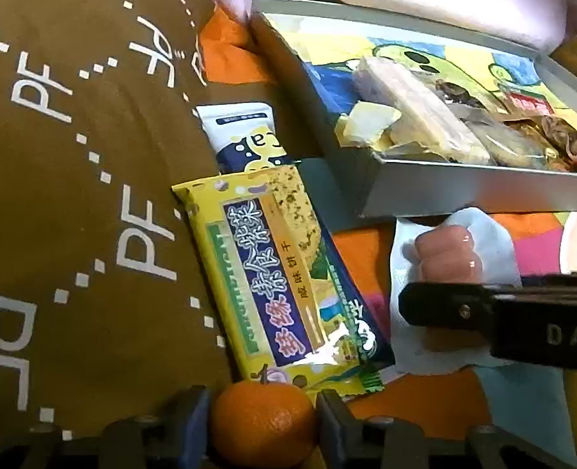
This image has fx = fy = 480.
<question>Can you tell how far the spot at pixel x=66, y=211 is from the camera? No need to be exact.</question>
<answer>About 15 centimetres</answer>
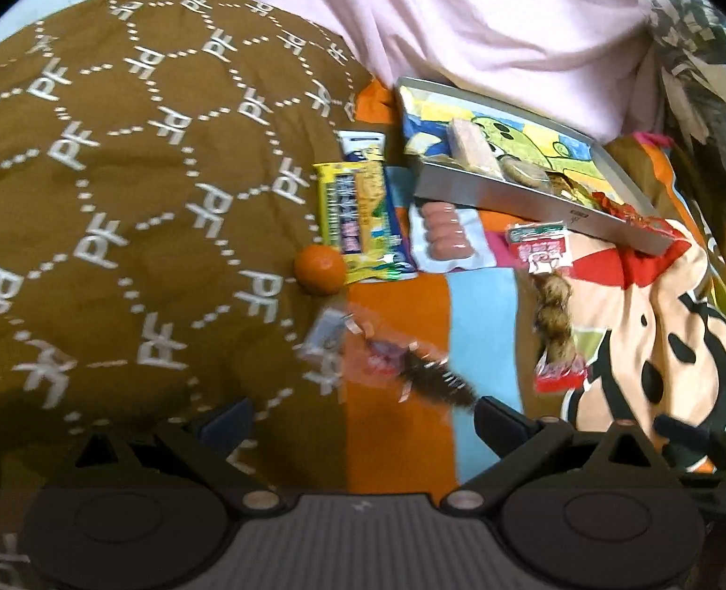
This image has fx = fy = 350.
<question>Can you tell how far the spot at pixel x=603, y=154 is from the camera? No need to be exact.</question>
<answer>About 43 centimetres</answer>
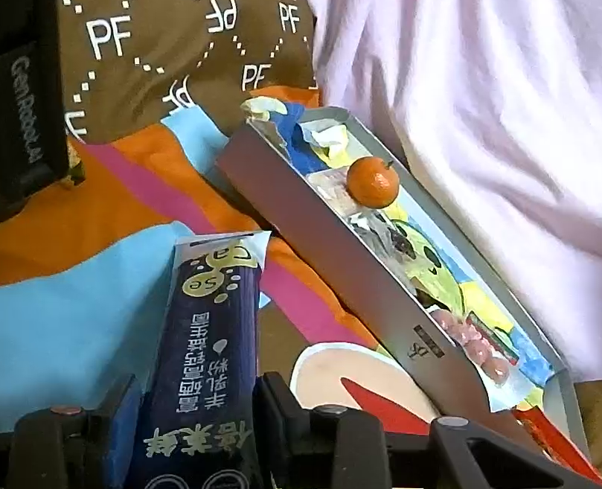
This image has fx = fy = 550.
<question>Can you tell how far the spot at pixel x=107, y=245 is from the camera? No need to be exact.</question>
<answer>About 21 centimetres</answer>
